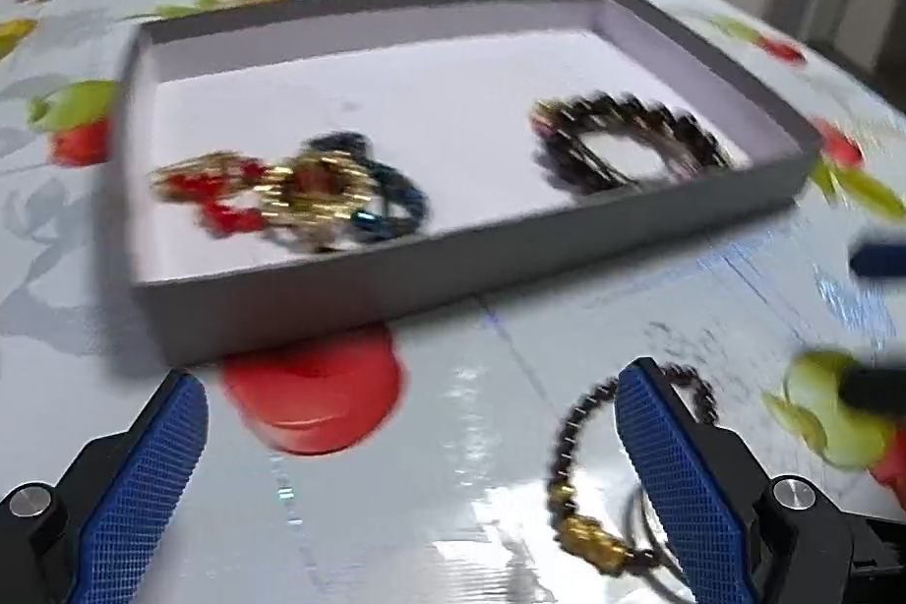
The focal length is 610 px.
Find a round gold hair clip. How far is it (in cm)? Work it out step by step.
Pixel: (312, 193)
Endpoints: (276, 227), (350, 155)
Size in pixels = sqrt((350 - 276)^2 + (227 - 155)^2) = 103 px
Real size: about 3.9 cm
Distance = focal length * real size / size in pixels = 610 * 3.9 / 103 = 23.1 cm
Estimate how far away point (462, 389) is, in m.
0.17
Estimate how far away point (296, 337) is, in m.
0.18
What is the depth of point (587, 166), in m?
0.25
